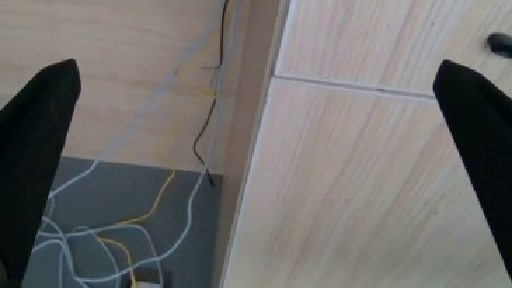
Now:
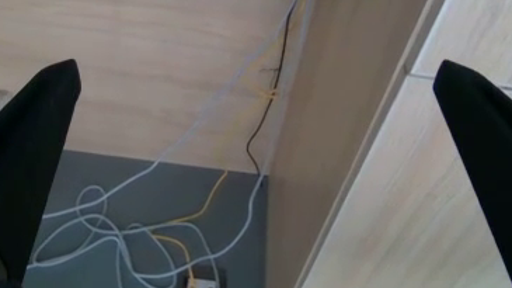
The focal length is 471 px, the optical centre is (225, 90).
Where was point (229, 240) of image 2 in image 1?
[177, 242]
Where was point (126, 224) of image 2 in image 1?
[72, 226]
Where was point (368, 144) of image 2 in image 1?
[253, 147]
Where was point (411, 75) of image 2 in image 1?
[276, 76]
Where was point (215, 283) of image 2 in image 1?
[159, 286]
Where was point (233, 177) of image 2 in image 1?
[181, 177]
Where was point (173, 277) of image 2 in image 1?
[116, 280]
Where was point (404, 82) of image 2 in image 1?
[271, 83]
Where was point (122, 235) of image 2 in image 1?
[66, 238]
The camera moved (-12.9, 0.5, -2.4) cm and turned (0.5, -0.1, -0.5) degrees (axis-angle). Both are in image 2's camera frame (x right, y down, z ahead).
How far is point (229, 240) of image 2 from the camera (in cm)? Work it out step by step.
Same point in image 1: (177, 242)
Lens distortion: small
Corrected for the turn = (177, 242) rotated by (-0.5, 0.1, 0.5) degrees = (176, 246)
Shift in x = 176 - 229 = -53 px
Pixels from centre = 176 - 225 = -49 px
Depth = (focal length * move right - pixels from centre * move ahead) / shift = (471 * (-12.9) - (-49) * (-2.4)) / (-53) = (-6075.9 - 117.6) / (-53) = -6193.5 / (-53) = 116.9 cm
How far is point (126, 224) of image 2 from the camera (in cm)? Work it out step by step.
Same point in image 1: (72, 226)
Lens distortion: small
Corrected for the turn = (72, 226) rotated by (-0.5, 0.1, 0.5) degrees = (71, 229)
Shift in x = 71 - 126 = -55 px
Pixels from centre = 71 - 225 = -154 px
Depth = (focal length * move right - pixels from centre * move ahead) / shift = (471 * (-12.9) - (-154) * (-2.4)) / (-55) = (-6075.9 - 369.6) / (-55) = -6445.5 / (-55) = 117.2 cm
